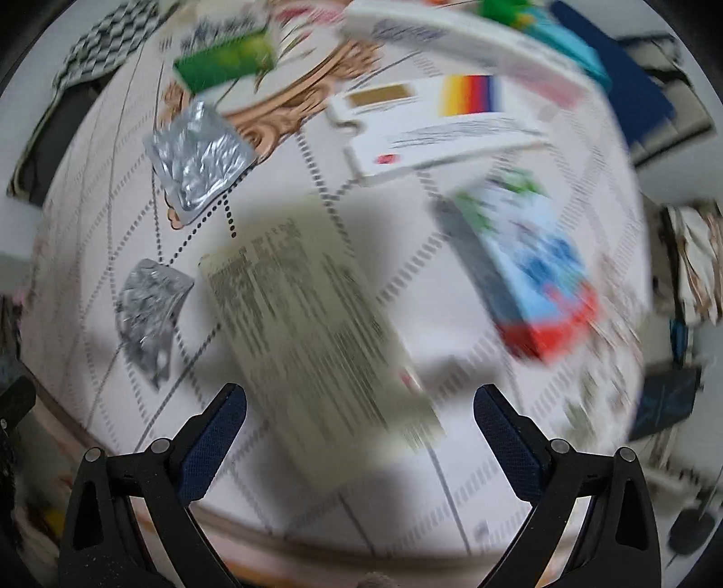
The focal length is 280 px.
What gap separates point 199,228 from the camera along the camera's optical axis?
0.438 feet

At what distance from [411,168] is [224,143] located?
116 millimetres

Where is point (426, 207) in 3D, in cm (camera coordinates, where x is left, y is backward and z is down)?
(-3.4, -12.8, -4.9)

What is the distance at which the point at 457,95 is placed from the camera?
0.134 m

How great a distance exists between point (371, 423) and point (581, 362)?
0.403 feet

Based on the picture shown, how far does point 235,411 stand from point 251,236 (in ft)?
0.277

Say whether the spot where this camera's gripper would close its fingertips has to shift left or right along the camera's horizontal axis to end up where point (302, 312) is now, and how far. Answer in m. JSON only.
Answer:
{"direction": "left", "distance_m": 0.026}

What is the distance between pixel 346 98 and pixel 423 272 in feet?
0.390

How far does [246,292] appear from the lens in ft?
0.423

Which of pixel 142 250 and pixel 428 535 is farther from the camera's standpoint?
pixel 142 250

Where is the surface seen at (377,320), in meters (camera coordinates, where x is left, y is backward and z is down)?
(-0.009, -0.125, 0.006)

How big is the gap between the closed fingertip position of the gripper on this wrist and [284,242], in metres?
0.077

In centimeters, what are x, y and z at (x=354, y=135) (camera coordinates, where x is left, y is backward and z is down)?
(0.1, -13.4, -9.5)

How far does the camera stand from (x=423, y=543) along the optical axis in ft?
0.372

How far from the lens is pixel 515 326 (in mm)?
121

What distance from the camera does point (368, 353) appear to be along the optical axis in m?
0.124

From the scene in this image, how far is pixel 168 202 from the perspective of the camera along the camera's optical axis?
0.447ft

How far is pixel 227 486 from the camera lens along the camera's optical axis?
0.395ft

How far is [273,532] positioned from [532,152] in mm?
276

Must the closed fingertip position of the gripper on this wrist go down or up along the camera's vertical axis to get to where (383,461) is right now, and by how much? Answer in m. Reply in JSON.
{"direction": "down", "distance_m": 0.037}

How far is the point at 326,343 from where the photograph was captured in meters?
0.125

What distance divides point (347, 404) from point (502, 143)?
169 millimetres

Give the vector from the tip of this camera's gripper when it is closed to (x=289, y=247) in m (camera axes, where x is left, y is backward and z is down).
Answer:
(0.034, -0.001, -0.065)
